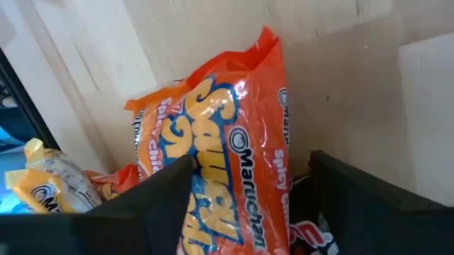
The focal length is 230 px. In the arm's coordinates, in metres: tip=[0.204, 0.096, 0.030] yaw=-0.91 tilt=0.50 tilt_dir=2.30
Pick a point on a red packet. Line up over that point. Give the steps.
Red packet: pixel (227, 153)
Spot straight below the gripper: (249, 166)
Error right in the image ≈ -0.003 m
Error up in the image ≈ 0.014 m
Image right, in the arm's axes = (cos(yaw), sin(yaw)) = (cos(-0.91), sin(-0.91)) = (0.614, -0.790)
Image up, in the arm's axes = (-sin(yaw), cos(yaw)) = (0.790, 0.614)
Move = error right × image right + error up × image up = -0.003 × (0.614, -0.790) + 0.014 × (0.790, 0.614) = (0.009, 0.011) m
Goal = tip + move = (0.204, 0.096) + (0.009, 0.011) = (0.213, 0.107) m
Distance to move = √(0.009² + 0.011²) = 0.014 m
Lined up already (within 0.02 m)? 0.014 < 0.02, so yes
